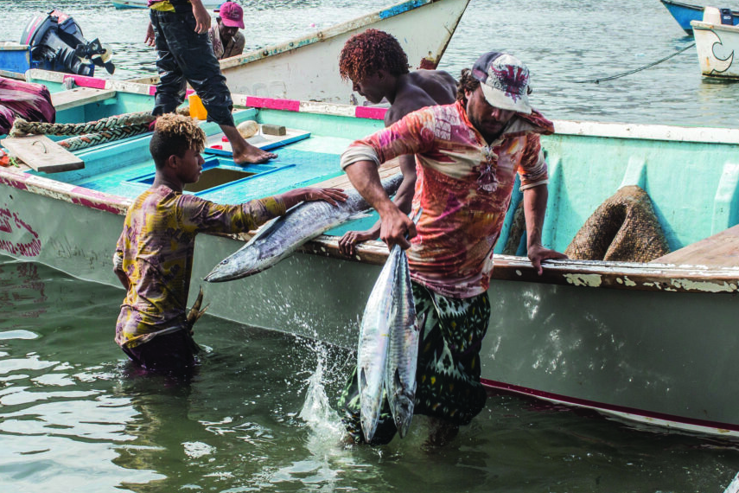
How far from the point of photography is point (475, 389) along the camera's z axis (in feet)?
15.5

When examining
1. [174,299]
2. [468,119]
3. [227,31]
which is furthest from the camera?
[227,31]

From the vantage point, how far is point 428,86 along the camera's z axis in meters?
5.37

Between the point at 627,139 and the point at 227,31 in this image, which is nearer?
the point at 627,139

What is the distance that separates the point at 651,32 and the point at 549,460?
42042 mm

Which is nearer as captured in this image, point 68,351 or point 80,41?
point 68,351

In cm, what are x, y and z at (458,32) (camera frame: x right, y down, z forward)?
(422, -1017, 4982)

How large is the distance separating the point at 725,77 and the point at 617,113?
4.23 meters

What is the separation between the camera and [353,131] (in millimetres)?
8856

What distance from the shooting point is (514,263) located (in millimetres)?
5092

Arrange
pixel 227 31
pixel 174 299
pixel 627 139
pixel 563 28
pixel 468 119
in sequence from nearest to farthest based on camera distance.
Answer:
pixel 468 119, pixel 174 299, pixel 627 139, pixel 227 31, pixel 563 28

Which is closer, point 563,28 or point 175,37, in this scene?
point 175,37

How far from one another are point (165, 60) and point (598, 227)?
11.9 ft

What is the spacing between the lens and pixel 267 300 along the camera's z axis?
21.8ft

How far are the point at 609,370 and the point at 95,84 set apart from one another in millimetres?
7709

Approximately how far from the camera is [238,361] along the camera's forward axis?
6.42m

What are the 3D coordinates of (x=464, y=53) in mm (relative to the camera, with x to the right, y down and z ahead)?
(3443, -7023, 38113)

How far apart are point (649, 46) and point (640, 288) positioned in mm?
32958

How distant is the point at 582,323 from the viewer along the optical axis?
5.22 m

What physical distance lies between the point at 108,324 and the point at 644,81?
60.2 feet

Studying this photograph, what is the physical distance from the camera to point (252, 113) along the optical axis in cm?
975

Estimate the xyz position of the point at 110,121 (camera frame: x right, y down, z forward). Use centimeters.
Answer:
(-228, -110, 922)

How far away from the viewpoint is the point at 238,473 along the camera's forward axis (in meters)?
4.95
